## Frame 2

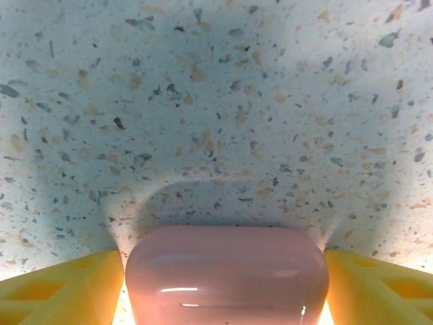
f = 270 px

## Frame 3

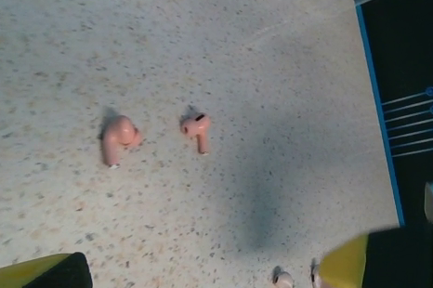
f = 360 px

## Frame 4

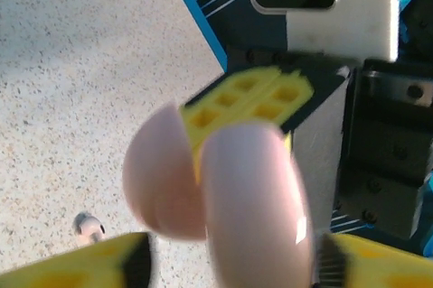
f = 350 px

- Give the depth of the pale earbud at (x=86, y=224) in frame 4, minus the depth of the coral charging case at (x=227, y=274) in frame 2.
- 21.2cm
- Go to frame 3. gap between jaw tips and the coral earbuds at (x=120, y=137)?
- About 15.5cm
